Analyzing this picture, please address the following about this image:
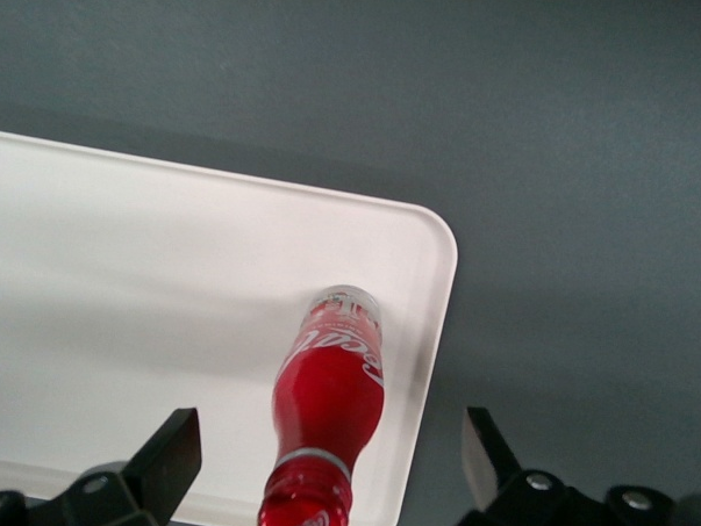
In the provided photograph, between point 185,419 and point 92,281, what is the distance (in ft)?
0.730

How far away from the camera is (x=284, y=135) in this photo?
288 mm

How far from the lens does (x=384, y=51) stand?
277 mm

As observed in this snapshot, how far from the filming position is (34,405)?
0.329 meters

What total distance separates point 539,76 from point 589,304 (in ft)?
0.517

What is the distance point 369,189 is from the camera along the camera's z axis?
295mm

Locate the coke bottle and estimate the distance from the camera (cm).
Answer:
[329,415], 16.8 cm

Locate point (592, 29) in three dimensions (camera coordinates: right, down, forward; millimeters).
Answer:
(149, -145, 273)

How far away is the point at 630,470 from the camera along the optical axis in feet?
1.098

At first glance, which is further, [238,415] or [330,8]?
[238,415]

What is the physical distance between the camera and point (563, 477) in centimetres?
33.7

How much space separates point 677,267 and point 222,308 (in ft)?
1.031

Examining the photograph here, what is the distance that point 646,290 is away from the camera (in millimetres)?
306

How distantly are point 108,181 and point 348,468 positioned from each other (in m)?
0.246

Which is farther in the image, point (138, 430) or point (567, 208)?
point (138, 430)

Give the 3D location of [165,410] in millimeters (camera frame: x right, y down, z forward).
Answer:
(-136, 108, 328)

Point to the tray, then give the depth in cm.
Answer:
[119,333], 31.6 cm

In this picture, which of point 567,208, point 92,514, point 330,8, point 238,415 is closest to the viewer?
point 92,514

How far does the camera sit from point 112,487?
0.316ft
